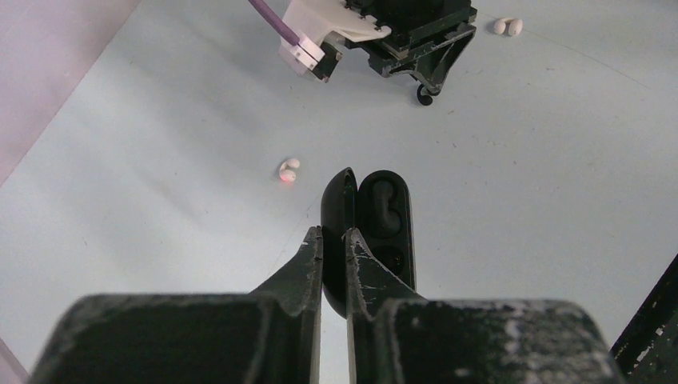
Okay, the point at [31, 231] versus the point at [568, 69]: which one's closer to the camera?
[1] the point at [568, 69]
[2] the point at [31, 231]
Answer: [1] the point at [568, 69]
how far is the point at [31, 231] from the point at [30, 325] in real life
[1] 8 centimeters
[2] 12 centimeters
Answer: [2] 12 centimeters
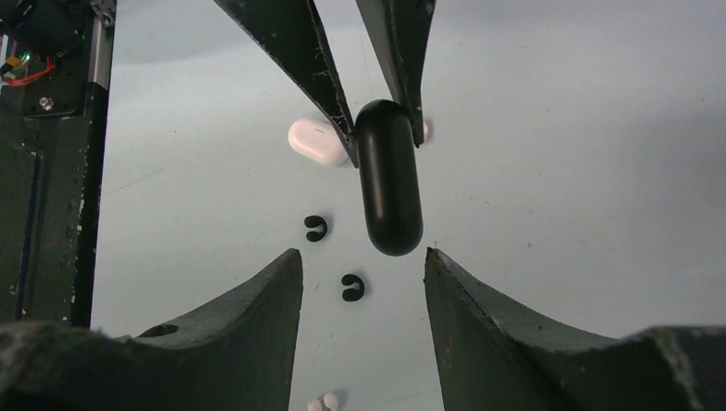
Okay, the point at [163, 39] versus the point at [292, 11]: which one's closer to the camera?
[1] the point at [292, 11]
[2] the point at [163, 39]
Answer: [1] the point at [292, 11]
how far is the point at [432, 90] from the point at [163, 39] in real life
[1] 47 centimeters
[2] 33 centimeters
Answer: [2] 33 centimeters
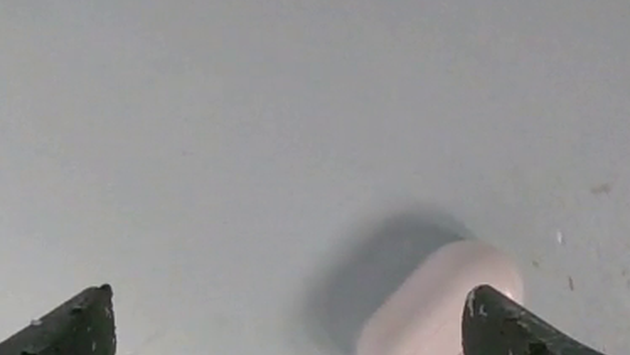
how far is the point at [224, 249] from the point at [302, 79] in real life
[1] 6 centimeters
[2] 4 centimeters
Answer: [1] 6 centimeters
